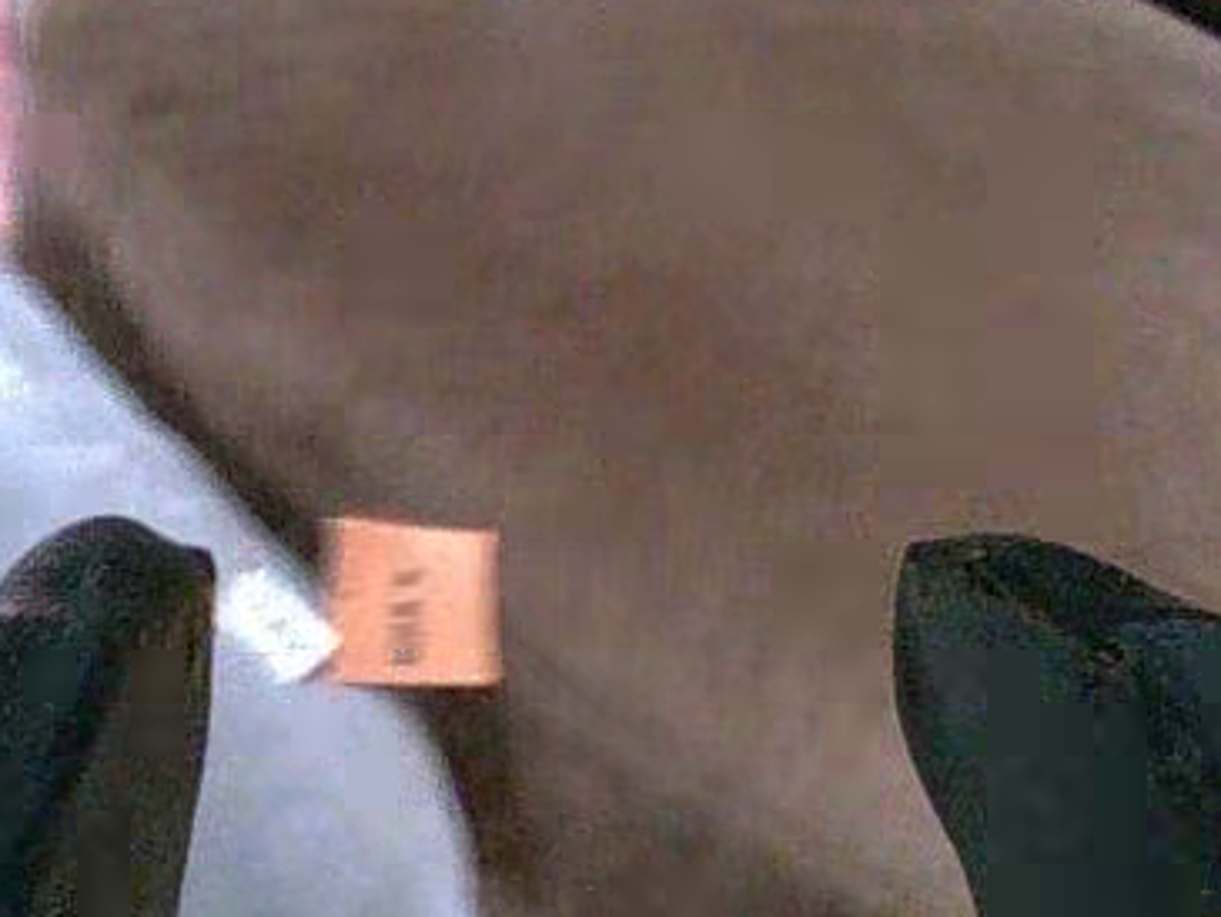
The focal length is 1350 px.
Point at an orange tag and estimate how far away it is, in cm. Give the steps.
Pixel: (409, 600)
Edges: (329, 602), (496, 602)
Span in pixels = 496 - 329 = 167 px
True span ~ 4.3 cm
Depth = focal length * true span / span in pixels = 1350 * 4.3 / 167 = 34.8 cm
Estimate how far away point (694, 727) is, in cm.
33.1
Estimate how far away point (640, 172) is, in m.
0.414
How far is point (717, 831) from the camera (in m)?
0.323
